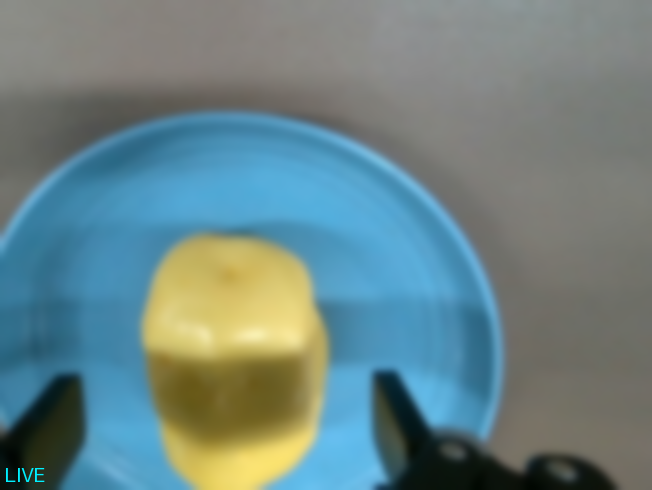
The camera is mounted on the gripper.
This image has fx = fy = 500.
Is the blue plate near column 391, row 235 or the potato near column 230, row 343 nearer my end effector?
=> My pick is the potato.
